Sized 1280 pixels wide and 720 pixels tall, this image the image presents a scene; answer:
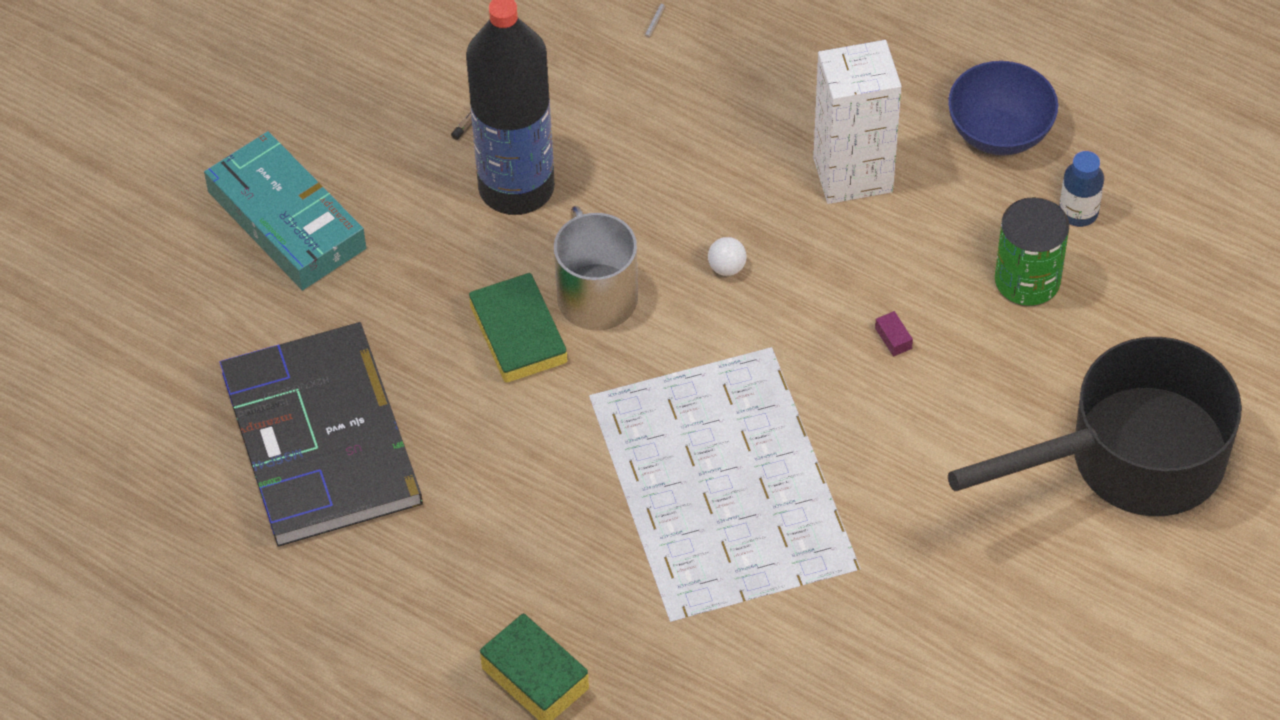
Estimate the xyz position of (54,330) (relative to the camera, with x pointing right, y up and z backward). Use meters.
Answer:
(-0.650, 0.033, -3.670)

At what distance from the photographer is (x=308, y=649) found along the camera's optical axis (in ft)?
11.279

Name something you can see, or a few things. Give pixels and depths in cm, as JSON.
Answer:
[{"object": "ball", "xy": [727, 256], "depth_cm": 366.5}, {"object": "block", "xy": [893, 333], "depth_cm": 362.7}]

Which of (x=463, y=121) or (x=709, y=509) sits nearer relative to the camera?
(x=709, y=509)

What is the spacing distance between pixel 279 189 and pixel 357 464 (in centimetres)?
37.2

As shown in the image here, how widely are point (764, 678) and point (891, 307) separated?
490 millimetres

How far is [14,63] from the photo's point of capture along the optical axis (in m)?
3.887

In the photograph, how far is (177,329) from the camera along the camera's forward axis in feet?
12.036

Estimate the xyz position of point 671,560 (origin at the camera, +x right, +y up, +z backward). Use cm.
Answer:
(3.3, -21.2, -349.1)

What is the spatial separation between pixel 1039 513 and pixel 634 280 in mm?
511

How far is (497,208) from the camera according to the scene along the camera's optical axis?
3748 mm

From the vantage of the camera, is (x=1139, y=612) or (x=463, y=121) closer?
(x=1139, y=612)

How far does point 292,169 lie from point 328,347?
0.785ft

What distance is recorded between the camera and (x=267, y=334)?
12.017 ft

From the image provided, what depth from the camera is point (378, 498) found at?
3.513 m

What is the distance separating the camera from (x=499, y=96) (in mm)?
3574

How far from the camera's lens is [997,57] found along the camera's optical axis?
3869mm
